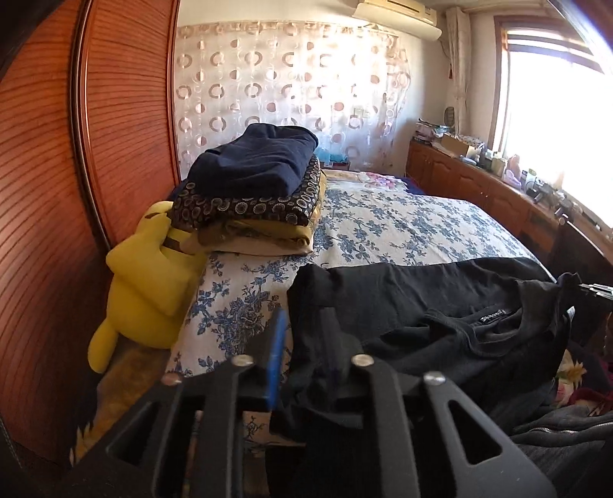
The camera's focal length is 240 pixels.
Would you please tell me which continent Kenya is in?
Kenya is in Africa.
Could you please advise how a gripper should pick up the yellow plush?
Close gently around a soft, thick part of its body and lift slowly, so the fabric isn't pulled or torn.
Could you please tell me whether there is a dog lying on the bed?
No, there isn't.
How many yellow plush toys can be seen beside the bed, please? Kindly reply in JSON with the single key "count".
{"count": 1}
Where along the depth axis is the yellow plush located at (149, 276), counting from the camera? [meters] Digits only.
0.35
